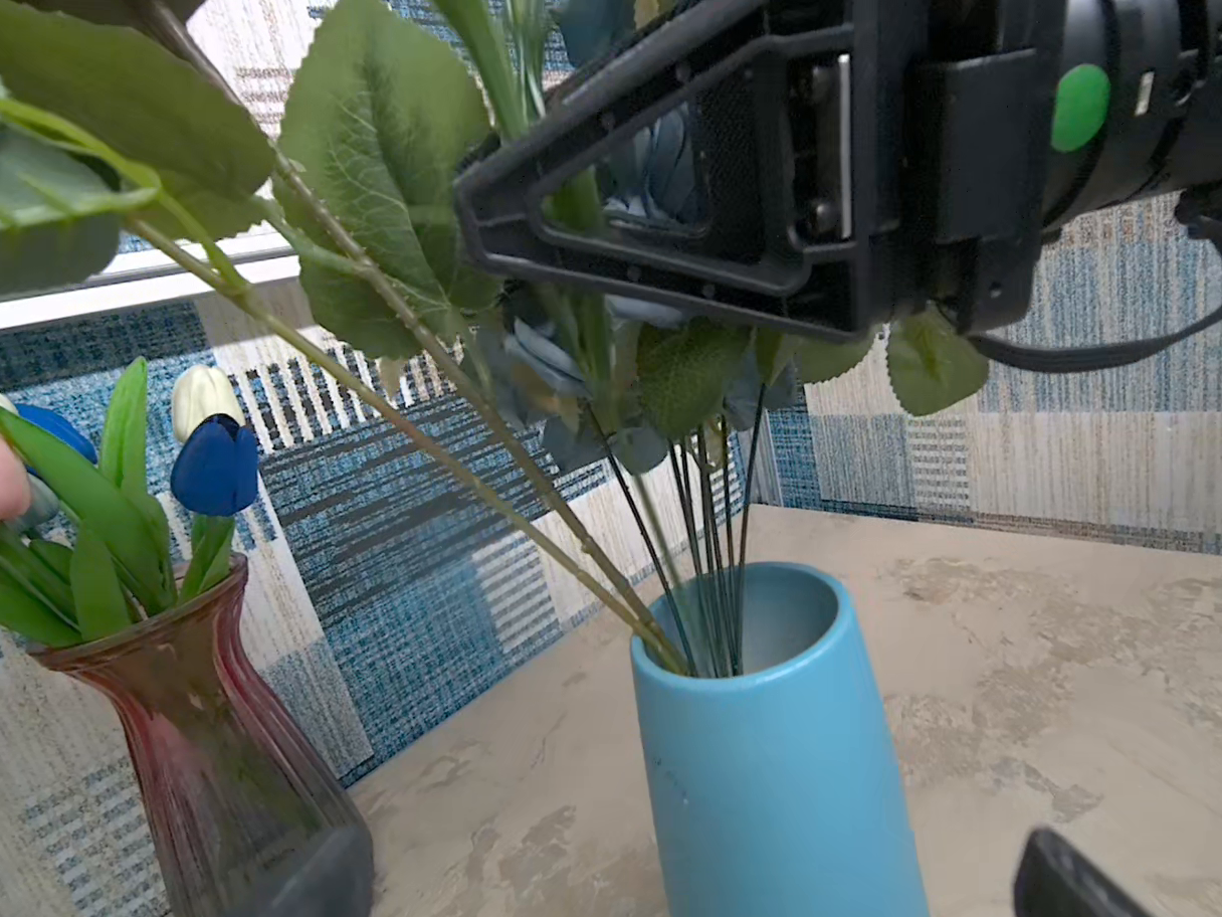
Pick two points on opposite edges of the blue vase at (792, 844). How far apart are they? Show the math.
Real size ≈ 7.6 cm
Opposite edges: (662, 871), (908, 822)
Size in pixels = √((908 − 662)² + (871 − 822)²) = 251 px
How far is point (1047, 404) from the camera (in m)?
0.68
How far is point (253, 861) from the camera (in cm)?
38.3
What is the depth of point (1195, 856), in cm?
33.8
